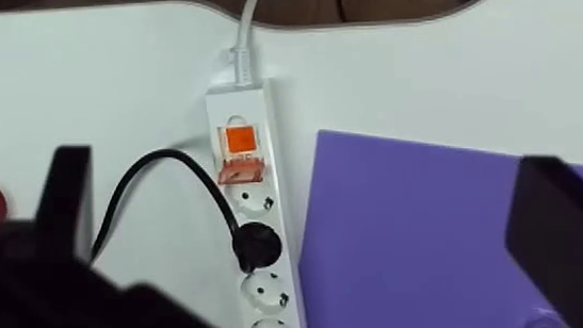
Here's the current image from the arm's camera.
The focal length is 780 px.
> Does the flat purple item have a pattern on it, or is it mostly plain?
It is mostly a plain, solid purple.
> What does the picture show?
A white power strip with a black plug in it lies on a white surface beside a flat purple item, with dark gripper parts at the edges of the view.
> Could you work out the distance between the spot at (284, 128) and the black plug at (257, 245)?
Estimated: 96 millimetres.
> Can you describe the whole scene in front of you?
I'm looking down at a white surface with a power strip running from the top to the bottom of the view. The strip has an orange switch under a raised clear cover, and a black cord is plugged into one of its sockets. A flat purple item lies to the right, and dark parts of my gripper show on both sides.
